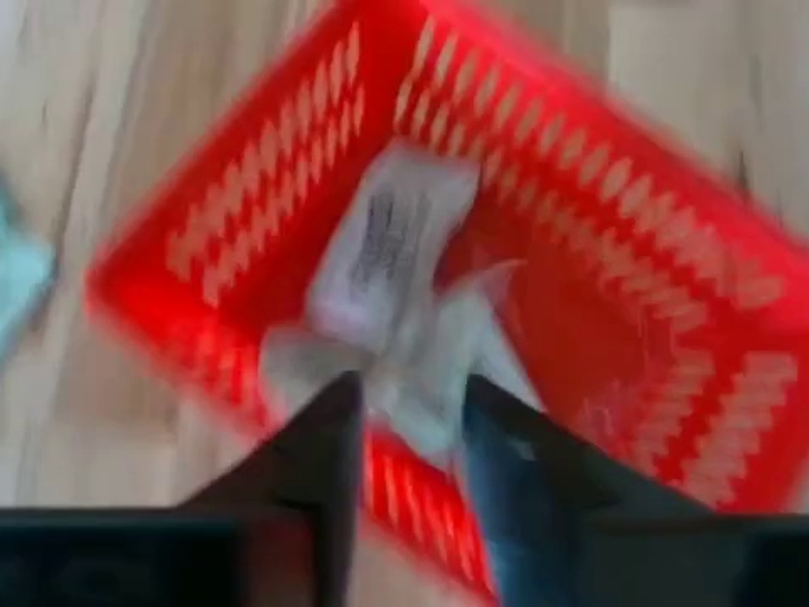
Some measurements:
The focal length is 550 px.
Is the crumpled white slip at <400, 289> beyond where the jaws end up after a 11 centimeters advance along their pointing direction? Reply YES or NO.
NO
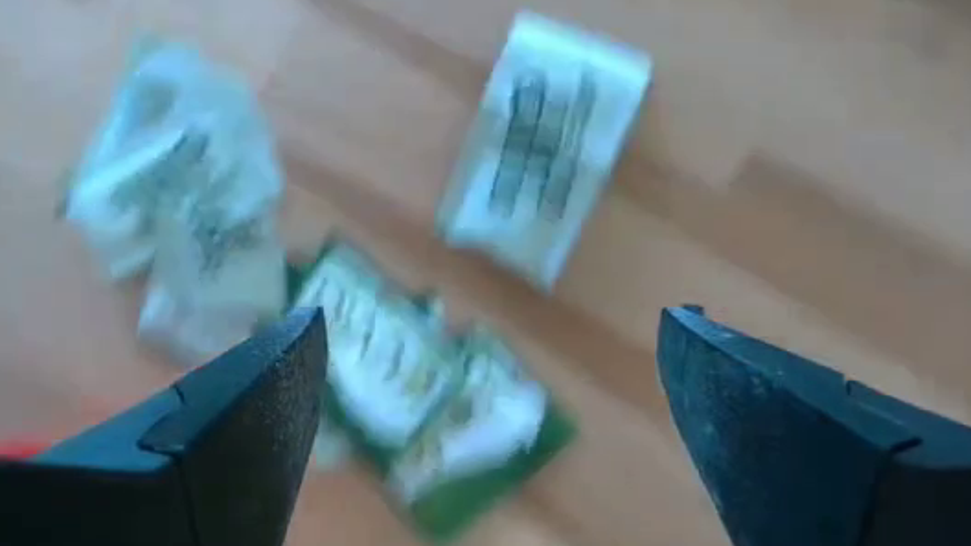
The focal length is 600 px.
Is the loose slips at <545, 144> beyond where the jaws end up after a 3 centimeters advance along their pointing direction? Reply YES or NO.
YES
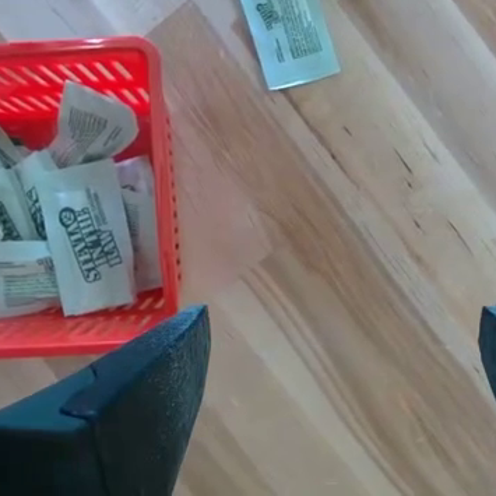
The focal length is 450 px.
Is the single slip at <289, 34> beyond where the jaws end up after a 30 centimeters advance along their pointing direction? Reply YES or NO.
NO
